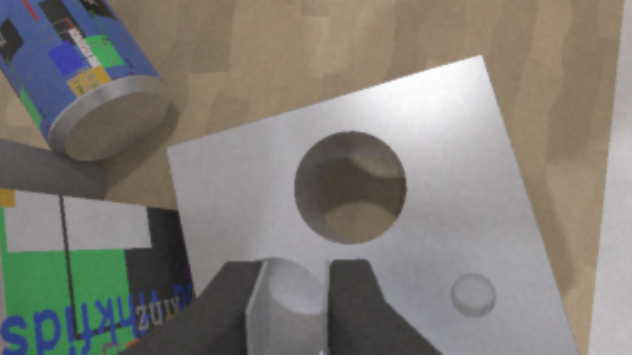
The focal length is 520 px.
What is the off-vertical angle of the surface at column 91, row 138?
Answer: 0°
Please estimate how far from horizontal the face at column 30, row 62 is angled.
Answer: 12°
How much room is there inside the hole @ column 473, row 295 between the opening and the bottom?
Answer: 0.5 cm
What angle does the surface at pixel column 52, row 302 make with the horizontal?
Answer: 90°
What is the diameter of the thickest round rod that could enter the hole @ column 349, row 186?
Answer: 3.9 cm
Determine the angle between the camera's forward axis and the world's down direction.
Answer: 13°
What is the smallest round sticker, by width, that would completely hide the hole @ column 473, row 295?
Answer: 1.4 cm
